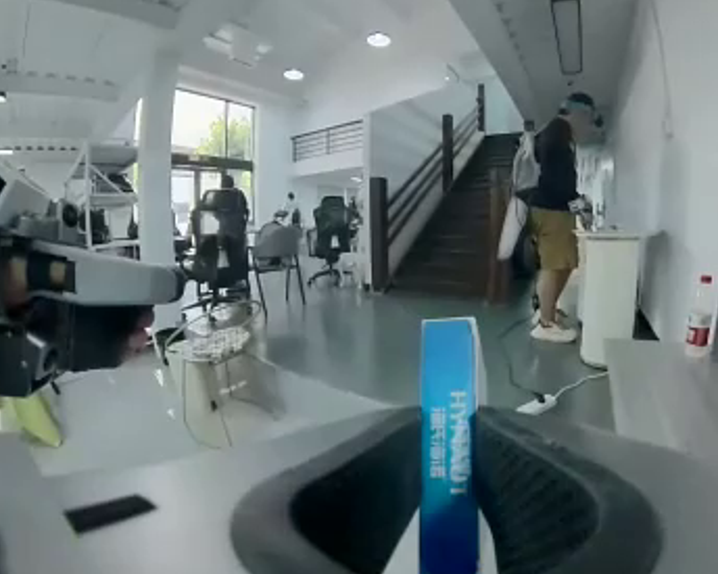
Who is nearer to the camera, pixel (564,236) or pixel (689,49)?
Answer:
pixel (689,49)
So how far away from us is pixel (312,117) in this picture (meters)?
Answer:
7.04 m
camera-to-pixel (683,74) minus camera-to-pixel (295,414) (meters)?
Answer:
-1.09 m
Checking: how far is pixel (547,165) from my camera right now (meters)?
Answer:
1.46 m
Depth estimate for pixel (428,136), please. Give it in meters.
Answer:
4.03 m
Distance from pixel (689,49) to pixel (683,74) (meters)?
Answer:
0.15 m
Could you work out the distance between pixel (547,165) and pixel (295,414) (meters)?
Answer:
2.03 m
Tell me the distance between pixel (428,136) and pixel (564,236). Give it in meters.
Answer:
3.11 m
